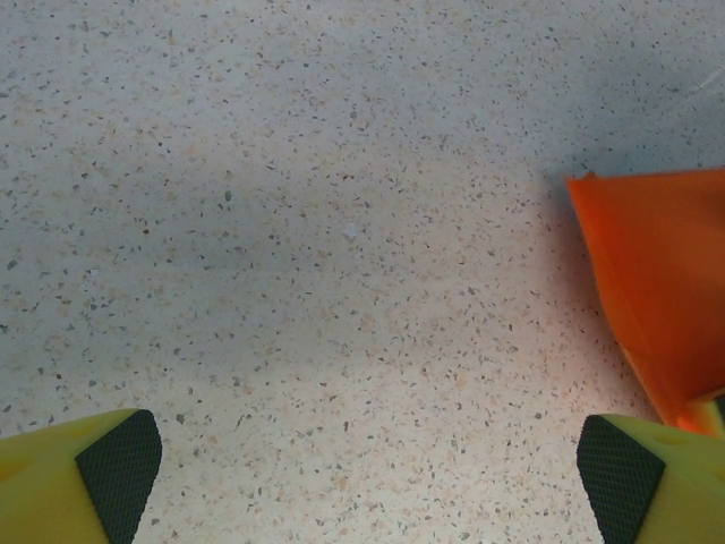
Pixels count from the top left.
Operator: Could you estimate how far the orange paper at (653, 229) is from the fingertips of the gripper?
Robot: 23.4 centimeters.
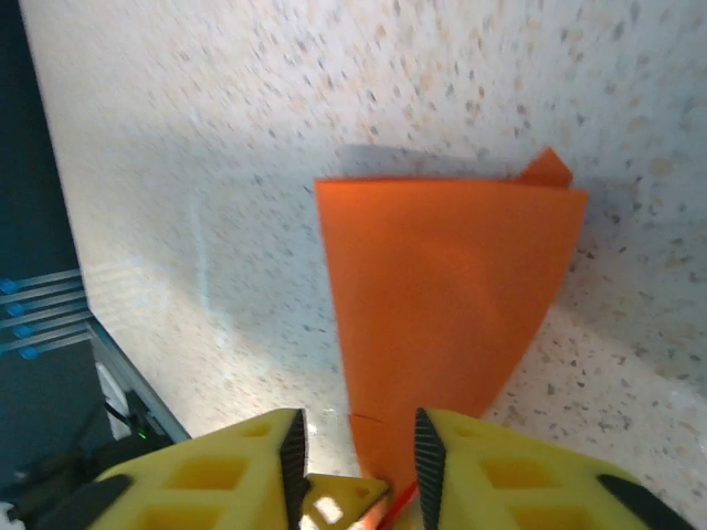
Operator: Could you estimate how far the orange paper at (447, 267) is from the fingertips of the gripper?
Robot: 5.6 centimeters.
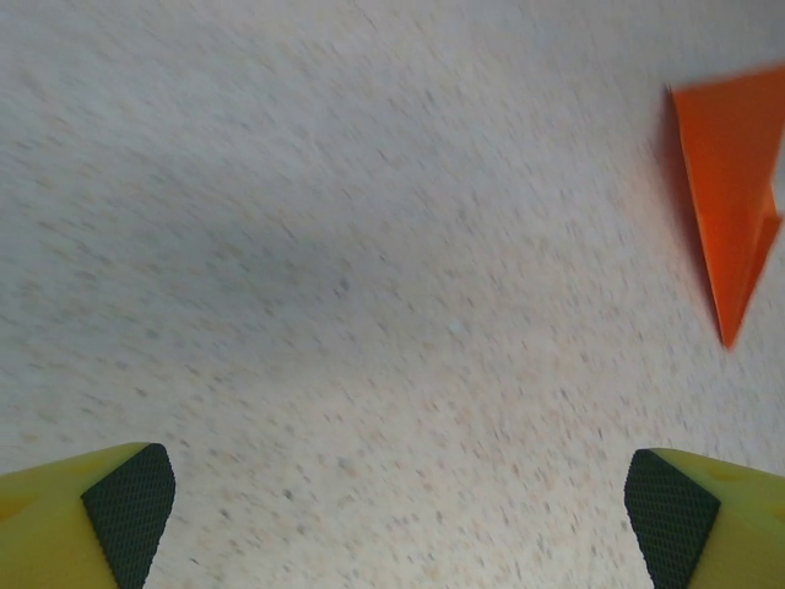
Operator: Could you estimate how far the orange paper at (731, 119) is from the fingertips of the gripper?
Robot: 35.3 centimeters.
